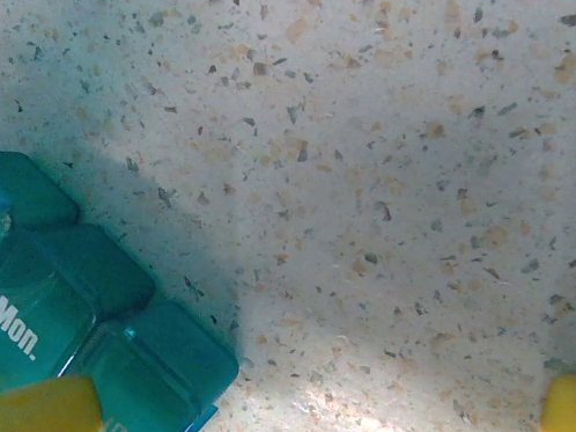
Q: Checking: how far is the speckled table seen at (407, 121) from my camera right now? Tell me briefly.
A: 9.2 centimeters or so.
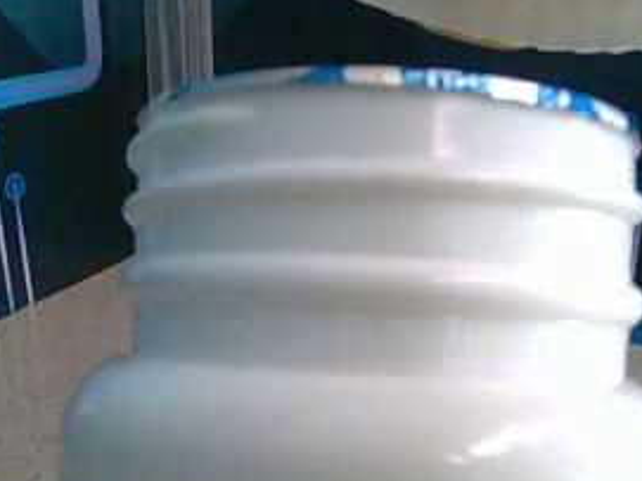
Q: Checking: how far is the spot at pixel (451, 432) from my camera right now? Tell me briefly.
A: 4.7 centimeters or so.
